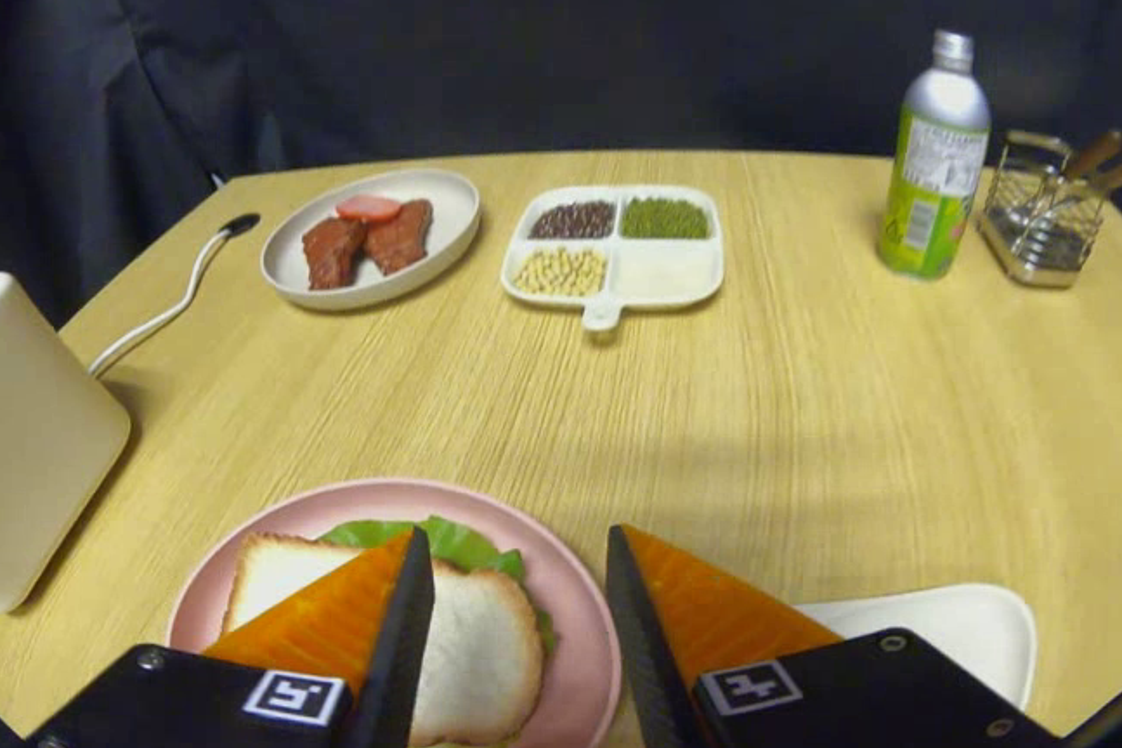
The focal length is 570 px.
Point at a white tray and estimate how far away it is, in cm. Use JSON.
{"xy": [663, 273], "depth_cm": 39.3}
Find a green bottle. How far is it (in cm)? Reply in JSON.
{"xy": [940, 151], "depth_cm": 27.2}
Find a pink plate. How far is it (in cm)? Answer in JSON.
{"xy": [571, 721], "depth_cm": 16.6}
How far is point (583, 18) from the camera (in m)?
0.577
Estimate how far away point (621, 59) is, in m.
0.599
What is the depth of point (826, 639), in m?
0.075
